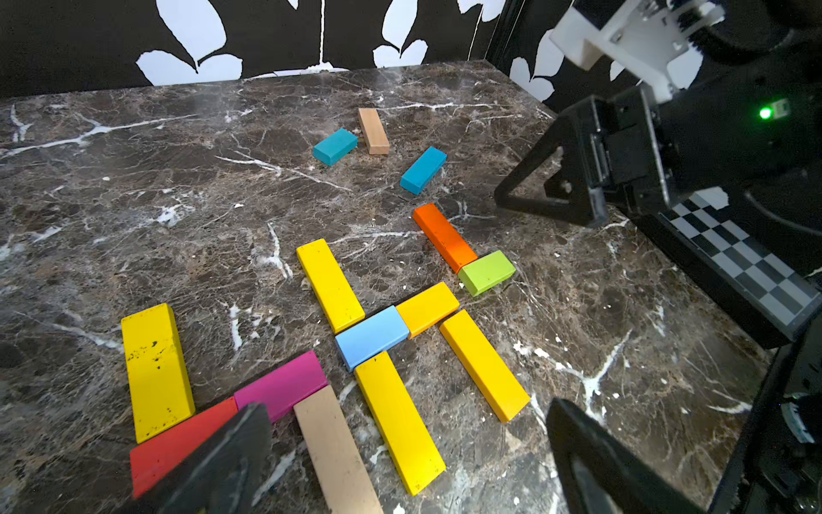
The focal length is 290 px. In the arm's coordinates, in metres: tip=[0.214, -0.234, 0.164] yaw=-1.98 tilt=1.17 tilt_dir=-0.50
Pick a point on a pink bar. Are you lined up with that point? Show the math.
Pink bar: at (298, 379)
Spot straight below the gripper: (364, 460)
Gap right in the picture ≈ -0.054 m
Gap up in the picture ≈ 0.047 m
Picture right, in the arm's axes = (cos(yaw), sin(yaw)) = (cos(-1.98), sin(-1.98)) = (-0.398, -0.917)
Picture up, in the arm's axes = (-sin(yaw), cos(yaw)) = (0.917, -0.398)
Move = gap right × picture right + gap up × picture up = -0.054 × (-0.398, -0.917) + 0.047 × (0.917, -0.398) = (0.065, 0.031) m
New position = tip + move = (0.214, -0.234) + (0.065, 0.031) = (0.279, -0.203) m
Length of the move = √(0.065² + 0.031²) = 0.072 m
Lined up (within 0.02 m)? 0.072 ≥ 0.02, so no
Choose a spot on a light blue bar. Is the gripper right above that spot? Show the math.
Light blue bar: at (375, 334)
Spot straight below the gripper: (364, 460)
Gap right in the picture ≈ 0.002 m
Gap up in the picture ≈ 0.085 m
Picture right, in the arm's axes = (cos(yaw), sin(yaw)) = (cos(-1.98), sin(-1.98)) = (-0.398, -0.917)
Picture up, in the arm's axes = (-sin(yaw), cos(yaw)) = (0.917, -0.398)
Move = gap right × picture right + gap up × picture up = 0.002 × (-0.398, -0.917) + 0.085 × (0.917, -0.398) = (0.077, -0.036) m
New position = tip + move = (0.214, -0.234) + (0.077, -0.036) = (0.291, -0.270) m
Length of the move = √(0.077² + (-0.036)²) = 0.085 m
Lined up (within 0.02 m)? 0.085 ≥ 0.02, so no
